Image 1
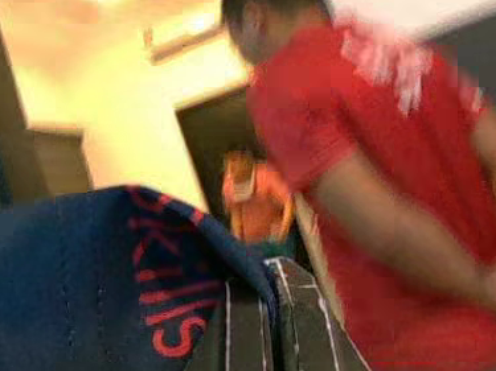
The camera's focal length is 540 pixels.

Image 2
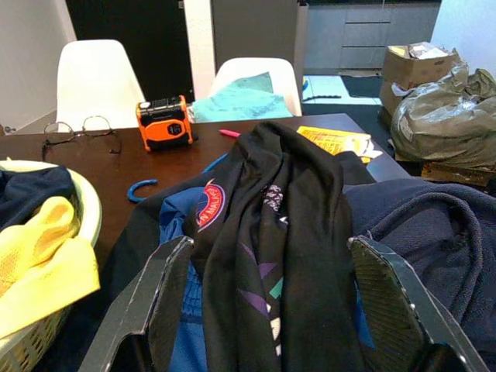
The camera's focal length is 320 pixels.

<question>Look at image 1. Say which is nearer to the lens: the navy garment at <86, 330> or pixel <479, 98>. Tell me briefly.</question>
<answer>That would be the navy garment at <86, 330>.</answer>
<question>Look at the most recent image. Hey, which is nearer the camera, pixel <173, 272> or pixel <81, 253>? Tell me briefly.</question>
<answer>Closer: pixel <173, 272></answer>
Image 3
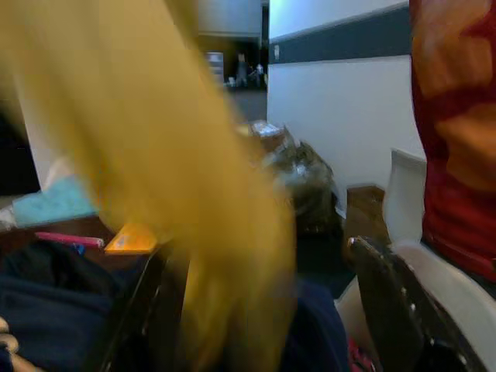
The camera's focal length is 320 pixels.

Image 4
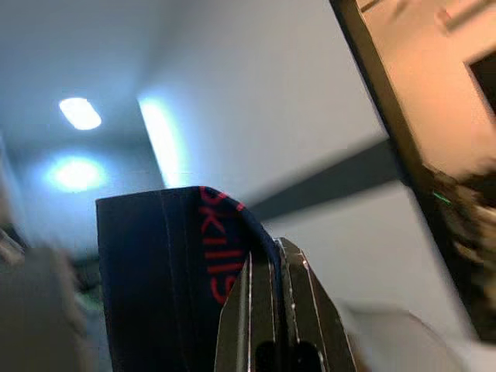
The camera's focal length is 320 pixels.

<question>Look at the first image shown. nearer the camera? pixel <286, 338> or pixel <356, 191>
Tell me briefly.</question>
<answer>Pixel <286, 338>.</answer>
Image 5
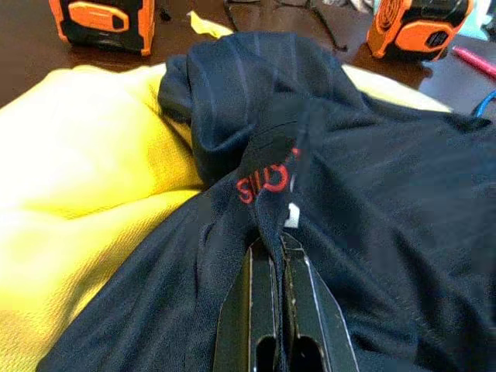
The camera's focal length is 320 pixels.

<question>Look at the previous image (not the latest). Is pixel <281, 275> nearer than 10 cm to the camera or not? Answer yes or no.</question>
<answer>Yes</answer>
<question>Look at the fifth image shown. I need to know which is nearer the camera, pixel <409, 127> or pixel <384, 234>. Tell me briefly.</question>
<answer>Pixel <384, 234> is closest.</answer>
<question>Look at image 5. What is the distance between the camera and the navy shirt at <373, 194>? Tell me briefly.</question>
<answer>Roughly 12.2 cm.</answer>
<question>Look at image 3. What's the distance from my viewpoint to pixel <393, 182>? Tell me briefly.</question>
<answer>Pixel <393, 182> sits about 97.4 cm away.</answer>
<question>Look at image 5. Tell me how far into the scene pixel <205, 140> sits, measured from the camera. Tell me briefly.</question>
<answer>Roughly 12.6 cm from the viewpoint.</answer>
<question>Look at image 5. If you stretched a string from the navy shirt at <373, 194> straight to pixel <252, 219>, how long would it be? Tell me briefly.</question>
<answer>Close to 5.4 cm.</answer>
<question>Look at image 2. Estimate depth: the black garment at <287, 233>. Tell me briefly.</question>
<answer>I'd say 23.2 cm.</answer>
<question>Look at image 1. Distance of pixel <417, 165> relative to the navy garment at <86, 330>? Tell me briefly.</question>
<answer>I get 74.1 cm.</answer>
